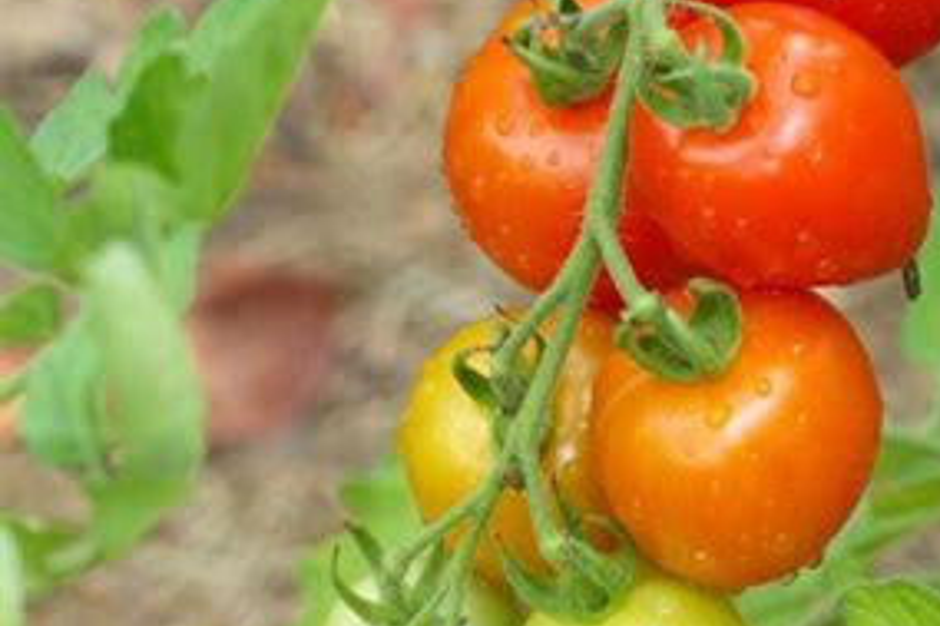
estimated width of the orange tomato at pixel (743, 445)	4 centimetres
